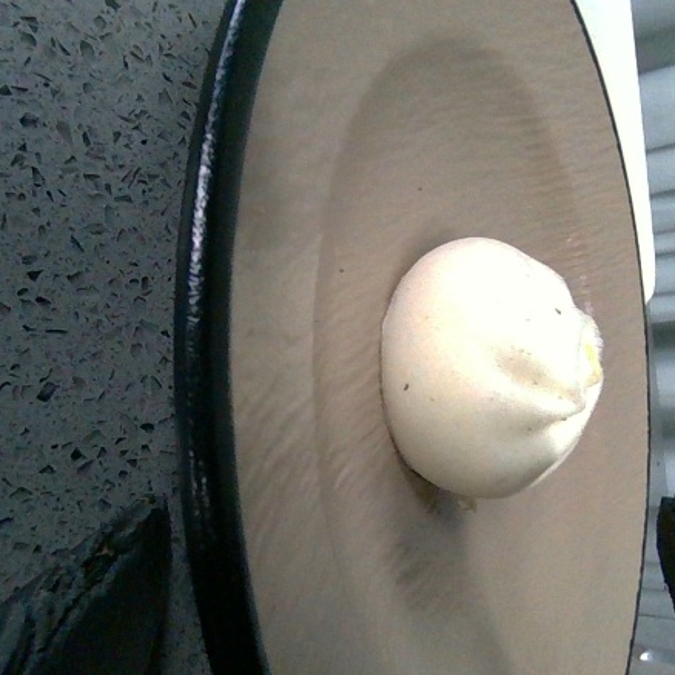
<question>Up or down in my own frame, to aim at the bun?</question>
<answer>up</answer>
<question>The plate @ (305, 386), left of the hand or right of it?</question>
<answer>left</answer>
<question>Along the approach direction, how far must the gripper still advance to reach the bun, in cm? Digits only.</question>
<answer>2.3</answer>
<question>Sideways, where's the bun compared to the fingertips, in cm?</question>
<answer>right 1.7</answer>
